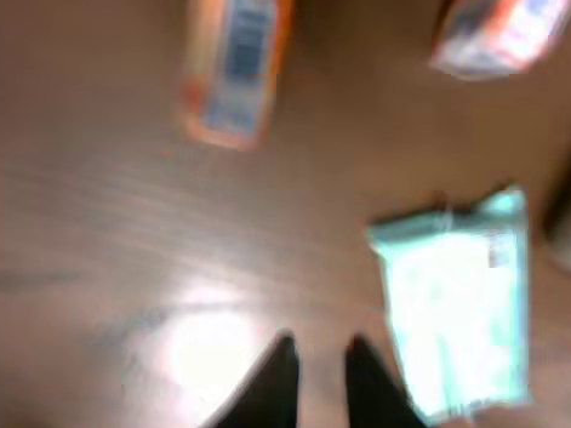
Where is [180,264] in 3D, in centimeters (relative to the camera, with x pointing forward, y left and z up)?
(20.0, 5.2, -2.5)

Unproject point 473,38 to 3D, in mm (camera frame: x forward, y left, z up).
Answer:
(144, -72, 67)

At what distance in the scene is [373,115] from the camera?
0.627 ft

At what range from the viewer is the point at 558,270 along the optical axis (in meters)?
0.231

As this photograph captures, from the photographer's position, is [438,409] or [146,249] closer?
[146,249]

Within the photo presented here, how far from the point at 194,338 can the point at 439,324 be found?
13.0 centimetres

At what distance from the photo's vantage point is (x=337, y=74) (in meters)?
0.184

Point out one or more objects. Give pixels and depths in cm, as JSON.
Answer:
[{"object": "packet", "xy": [460, 298], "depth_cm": 20.0}]

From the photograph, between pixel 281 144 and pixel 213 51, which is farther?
pixel 281 144

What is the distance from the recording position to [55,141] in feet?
0.582

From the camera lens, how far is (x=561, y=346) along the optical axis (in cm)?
24.9

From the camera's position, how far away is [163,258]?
19.8 cm

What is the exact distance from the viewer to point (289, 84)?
182mm

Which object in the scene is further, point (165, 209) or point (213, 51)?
point (165, 209)

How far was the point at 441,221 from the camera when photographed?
0.196 m

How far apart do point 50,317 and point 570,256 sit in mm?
258

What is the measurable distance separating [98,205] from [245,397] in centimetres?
14.9

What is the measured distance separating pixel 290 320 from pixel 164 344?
0.219ft
